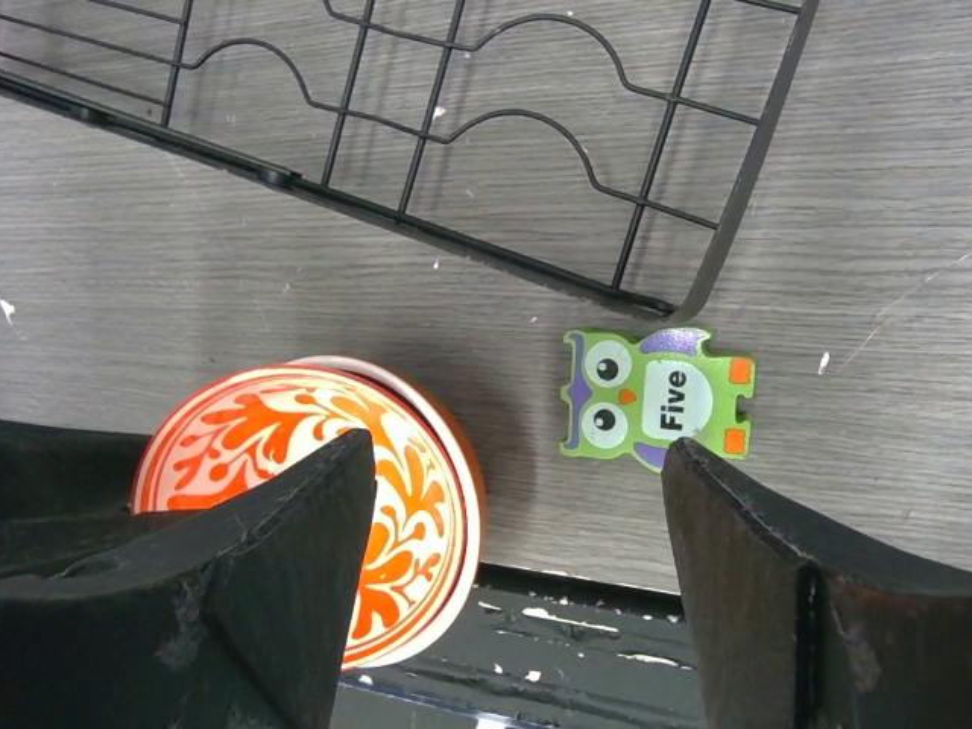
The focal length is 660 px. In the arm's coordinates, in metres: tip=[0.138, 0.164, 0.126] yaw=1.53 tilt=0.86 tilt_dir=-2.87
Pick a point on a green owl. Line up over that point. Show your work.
Green owl: at (653, 394)
Where the gripper would land: (615, 404)
Error right in the picture ~ 0.014 m
Error up in the picture ~ 0.005 m
Picture right, in the arm's axes = (cos(yaw), sin(yaw)) = (cos(1.53), sin(1.53)) = (0.041, 0.999)
Picture up, in the arm's axes = (-sin(yaw), cos(yaw)) = (-0.999, 0.041)
Move = error right * picture right + error up * picture up = 0.014 * (0.041, 0.999) + 0.005 * (-0.999, 0.041) = (-0.004, 0.014) m
Target = tip + move = (0.138, 0.164) + (-0.004, 0.014) = (0.134, 0.178) m
Distance to move = sqrt((-0.004)**2 + 0.014**2) = 0.015 m
Lined up before moving (within 0.02 m)? 0.015 < 0.02, so yes
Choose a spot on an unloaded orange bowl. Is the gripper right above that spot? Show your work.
Unloaded orange bowl: at (268, 413)
Where the gripper would land: (615, 404)
Error right in the picture ~ -0.117 m
Error up in the picture ~ -0.003 m
Picture right, in the arm's axes = (cos(yaw), sin(yaw)) = (cos(1.53), sin(1.53)) = (0.041, 0.999)
Picture up, in the arm's axes = (-sin(yaw), cos(yaw)) = (-0.999, 0.041)
Move = error right * picture right + error up * picture up = -0.117 * (0.041, 0.999) + (-0.003) * (-0.999, 0.041) = (-0.002, -0.117) m
Target = tip + move = (0.138, 0.164) + (-0.002, -0.117) = (0.136, 0.047) m
Distance to move = sqrt((-0.002)**2 + (-0.117)**2) = 0.117 m
Lined up (within 0.02 m)? 0.117 >= 0.02, so no
